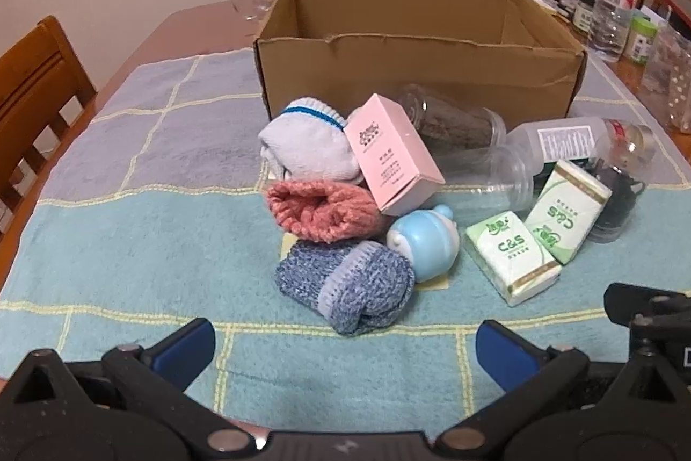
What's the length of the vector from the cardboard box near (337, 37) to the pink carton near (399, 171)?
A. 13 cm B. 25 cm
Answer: A.
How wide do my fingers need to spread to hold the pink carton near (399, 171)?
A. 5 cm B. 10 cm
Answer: A.
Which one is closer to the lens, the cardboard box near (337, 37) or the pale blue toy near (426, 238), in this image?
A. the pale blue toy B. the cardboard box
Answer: A.
